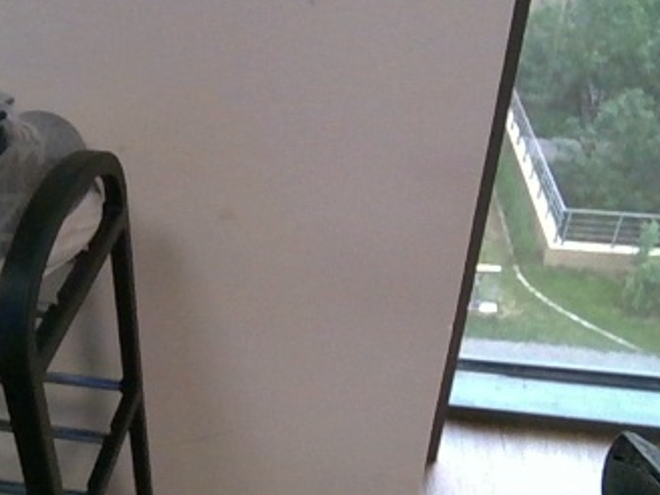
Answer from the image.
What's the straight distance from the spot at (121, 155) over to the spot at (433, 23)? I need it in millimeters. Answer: 220 millimeters.
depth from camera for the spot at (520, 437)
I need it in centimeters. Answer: 116.0 centimeters.
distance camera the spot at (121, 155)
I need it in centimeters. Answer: 54.0 centimeters.
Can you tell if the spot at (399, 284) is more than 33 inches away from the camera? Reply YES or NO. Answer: NO.
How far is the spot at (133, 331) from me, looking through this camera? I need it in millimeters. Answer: 572 millimeters.
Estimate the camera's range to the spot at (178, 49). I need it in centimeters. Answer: 50.6 centimeters.
